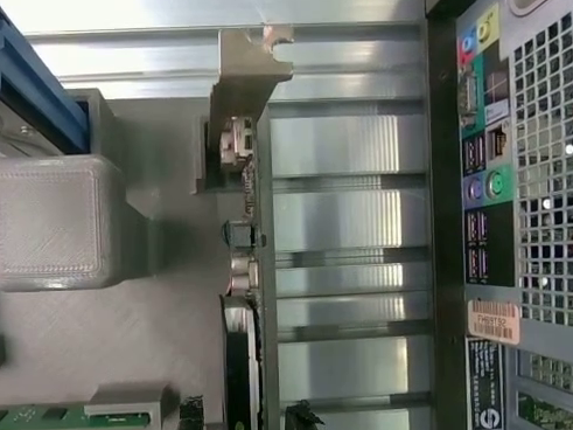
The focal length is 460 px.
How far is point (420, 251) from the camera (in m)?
0.243
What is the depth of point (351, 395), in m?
0.245
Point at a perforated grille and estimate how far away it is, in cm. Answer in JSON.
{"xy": [557, 64], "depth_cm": 16.4}
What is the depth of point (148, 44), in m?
0.237
